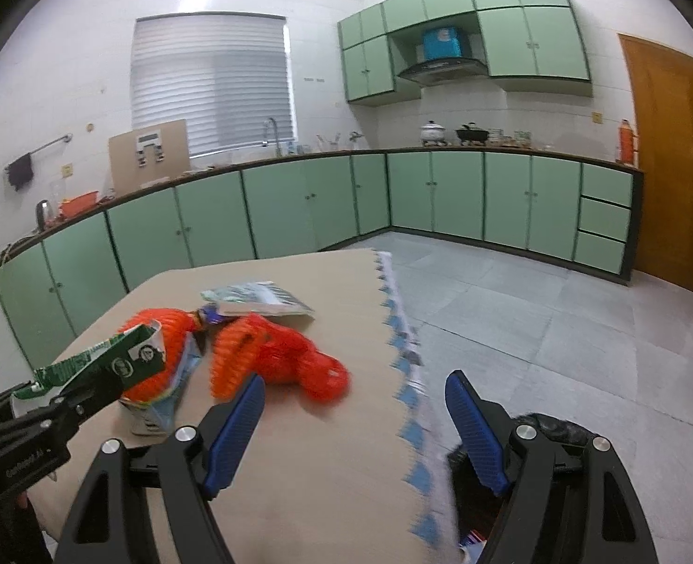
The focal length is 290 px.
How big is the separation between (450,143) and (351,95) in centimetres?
114.5

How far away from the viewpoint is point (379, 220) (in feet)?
8.487

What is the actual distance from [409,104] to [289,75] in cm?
127.1

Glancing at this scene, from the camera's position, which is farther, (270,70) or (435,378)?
(270,70)

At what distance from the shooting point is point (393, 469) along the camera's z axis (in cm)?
15.2

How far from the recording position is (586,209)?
1336 mm

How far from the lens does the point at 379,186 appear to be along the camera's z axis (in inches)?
98.11

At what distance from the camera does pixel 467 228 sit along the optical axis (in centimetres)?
210.8

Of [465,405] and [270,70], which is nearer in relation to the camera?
[465,405]

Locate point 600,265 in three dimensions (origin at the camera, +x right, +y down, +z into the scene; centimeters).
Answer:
(169.1, -14.1, 136.4)

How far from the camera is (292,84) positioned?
2.194 meters

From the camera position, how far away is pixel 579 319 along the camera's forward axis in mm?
1039

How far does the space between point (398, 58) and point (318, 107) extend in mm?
932

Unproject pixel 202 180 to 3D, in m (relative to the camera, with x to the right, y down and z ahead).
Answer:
(-0.856, -0.610, 1.477)

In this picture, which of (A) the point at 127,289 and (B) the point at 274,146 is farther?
(B) the point at 274,146

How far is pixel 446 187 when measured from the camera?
2.122 meters

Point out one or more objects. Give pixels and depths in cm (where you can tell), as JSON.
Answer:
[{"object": "wooden door", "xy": [668, 157]}, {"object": "black trash bag", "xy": [551, 429], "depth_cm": 31.8}]

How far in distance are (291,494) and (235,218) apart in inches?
69.76
